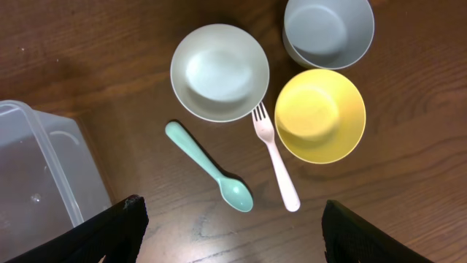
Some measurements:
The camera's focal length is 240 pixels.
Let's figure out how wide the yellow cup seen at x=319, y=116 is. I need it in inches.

Approximately 4.5 inches.

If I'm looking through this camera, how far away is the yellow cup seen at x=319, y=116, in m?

Depth: 0.339 metres.

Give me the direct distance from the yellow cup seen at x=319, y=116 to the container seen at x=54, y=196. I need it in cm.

Straight line: 37.9 centimetres.

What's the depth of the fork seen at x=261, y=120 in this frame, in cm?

Looks like 33.1 centimetres.

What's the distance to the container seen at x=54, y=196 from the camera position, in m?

Estimated at 0.312 metres.

